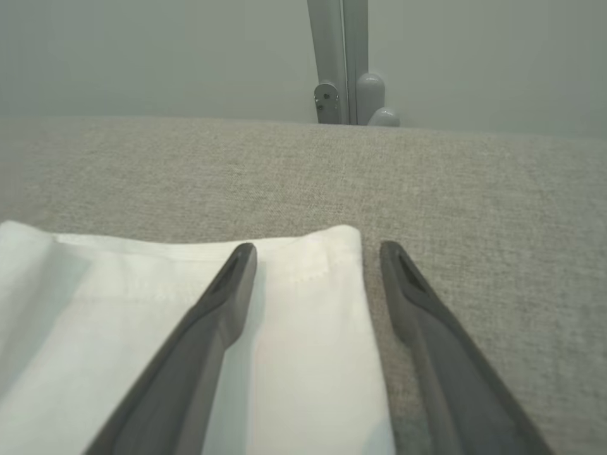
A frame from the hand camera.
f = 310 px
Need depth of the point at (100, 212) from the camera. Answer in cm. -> 15.8
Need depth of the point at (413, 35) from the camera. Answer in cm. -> 36.4
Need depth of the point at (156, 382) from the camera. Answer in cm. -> 6.1
